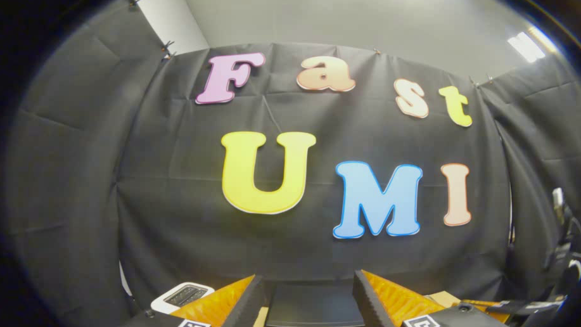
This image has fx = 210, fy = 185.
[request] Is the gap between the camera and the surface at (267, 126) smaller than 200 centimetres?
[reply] Yes
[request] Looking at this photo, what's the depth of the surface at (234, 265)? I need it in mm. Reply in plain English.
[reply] Measured from the camera, the surface at (234, 265) is 639 millimetres away.
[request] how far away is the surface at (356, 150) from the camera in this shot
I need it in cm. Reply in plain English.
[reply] Measured from the camera, the surface at (356, 150) is 72.6 centimetres away.
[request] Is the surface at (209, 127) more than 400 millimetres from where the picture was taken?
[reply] Yes
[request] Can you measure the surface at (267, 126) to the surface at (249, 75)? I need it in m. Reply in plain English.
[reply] The 3D distance between the surface at (267, 126) and the surface at (249, 75) comes to 0.323 metres.
